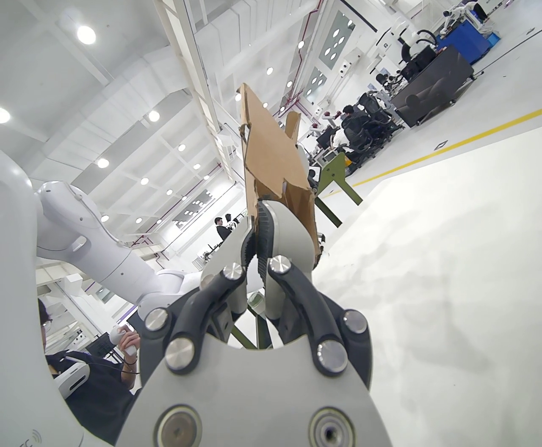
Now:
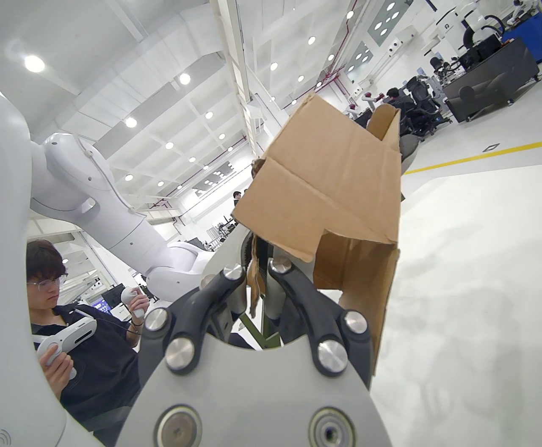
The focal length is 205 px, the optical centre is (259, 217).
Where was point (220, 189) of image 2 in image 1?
[201, 218]
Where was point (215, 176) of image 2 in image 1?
[194, 205]
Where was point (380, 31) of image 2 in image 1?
[329, 56]
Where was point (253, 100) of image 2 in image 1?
[222, 130]
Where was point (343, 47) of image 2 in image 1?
[299, 73]
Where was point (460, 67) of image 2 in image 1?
[403, 78]
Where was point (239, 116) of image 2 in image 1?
[212, 145]
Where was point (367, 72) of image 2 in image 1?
[324, 93]
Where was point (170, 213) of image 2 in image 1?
[152, 250]
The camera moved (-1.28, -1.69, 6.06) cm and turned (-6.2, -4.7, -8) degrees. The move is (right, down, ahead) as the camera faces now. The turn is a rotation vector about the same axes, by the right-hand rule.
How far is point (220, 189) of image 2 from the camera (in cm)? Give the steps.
In image 1: (201, 218)
Lens distortion: small
Without the rotation = (201, 218) rotated by (6.2, 4.7, 8) degrees = (220, 189)
Disparity in x = 220 − 220 = 0 px, too small to triangulate
Depth ≈ 646.0 cm
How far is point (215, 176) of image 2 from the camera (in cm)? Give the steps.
In image 1: (194, 205)
Lens distortion: small
Without the rotation = (194, 205) rotated by (6.2, 4.7, 8) degrees = (215, 175)
Disparity in y = 175 − 176 = -1 px, too small to triangulate
Depth ≈ 664.2 cm
